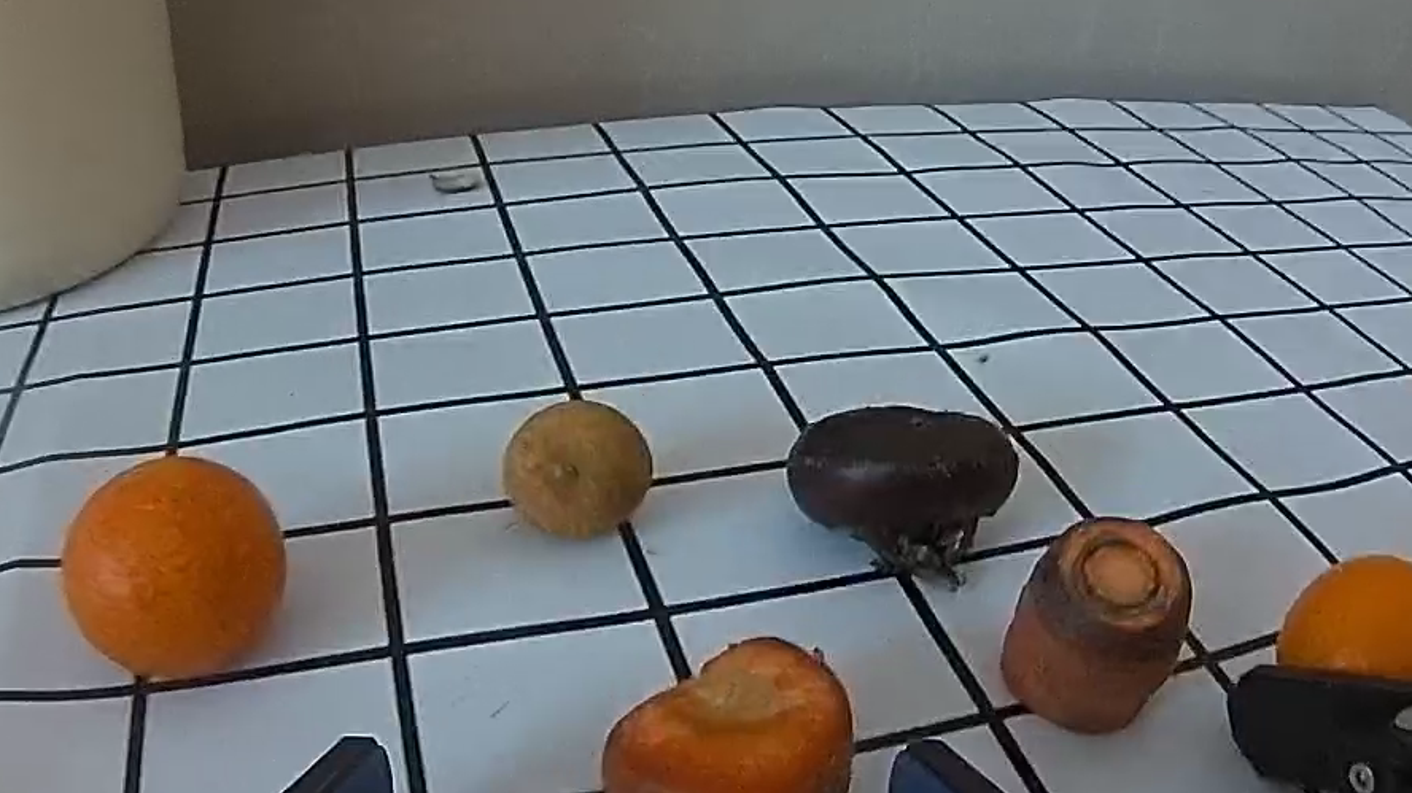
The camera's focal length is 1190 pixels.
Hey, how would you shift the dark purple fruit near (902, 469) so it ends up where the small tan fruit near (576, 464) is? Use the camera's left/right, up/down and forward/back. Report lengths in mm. left 60, up 1, forward 7
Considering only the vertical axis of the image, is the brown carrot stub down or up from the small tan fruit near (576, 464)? down
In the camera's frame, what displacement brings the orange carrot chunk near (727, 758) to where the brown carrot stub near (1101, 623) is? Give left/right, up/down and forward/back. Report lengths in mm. right 61, up 15, forward 19
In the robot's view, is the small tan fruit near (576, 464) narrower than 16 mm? no
